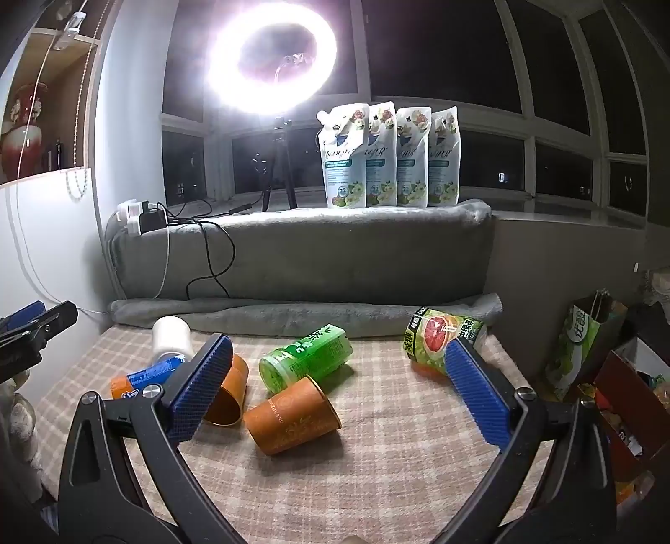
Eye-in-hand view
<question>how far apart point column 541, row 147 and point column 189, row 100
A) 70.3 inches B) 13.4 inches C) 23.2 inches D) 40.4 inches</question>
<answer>A)</answer>
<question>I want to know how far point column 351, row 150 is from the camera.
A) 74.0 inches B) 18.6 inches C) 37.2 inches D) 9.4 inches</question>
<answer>B)</answer>
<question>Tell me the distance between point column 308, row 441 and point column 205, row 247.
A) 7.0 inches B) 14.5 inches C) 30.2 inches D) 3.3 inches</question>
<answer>B)</answer>
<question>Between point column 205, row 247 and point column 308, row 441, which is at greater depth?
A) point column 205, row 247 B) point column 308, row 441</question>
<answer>A)</answer>
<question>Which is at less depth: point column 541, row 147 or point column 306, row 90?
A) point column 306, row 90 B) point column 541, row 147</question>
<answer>A)</answer>
